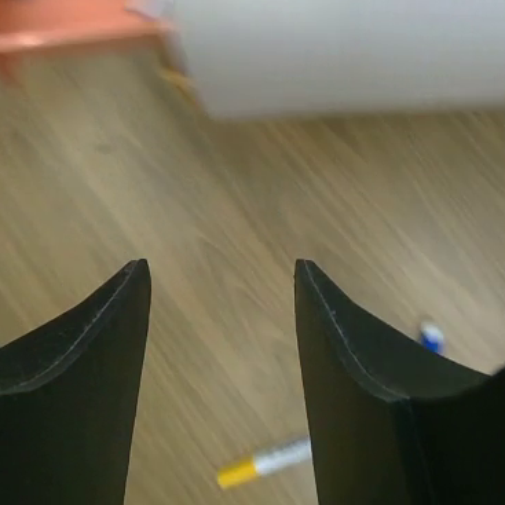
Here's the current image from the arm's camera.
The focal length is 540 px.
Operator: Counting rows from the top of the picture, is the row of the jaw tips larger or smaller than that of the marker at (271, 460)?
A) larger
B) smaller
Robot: B)
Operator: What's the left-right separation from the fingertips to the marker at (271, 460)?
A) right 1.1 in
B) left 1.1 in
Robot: A)
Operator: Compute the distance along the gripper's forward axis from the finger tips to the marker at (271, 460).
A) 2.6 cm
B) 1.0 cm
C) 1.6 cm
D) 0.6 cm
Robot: A)
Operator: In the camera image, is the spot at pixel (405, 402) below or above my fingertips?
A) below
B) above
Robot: A)
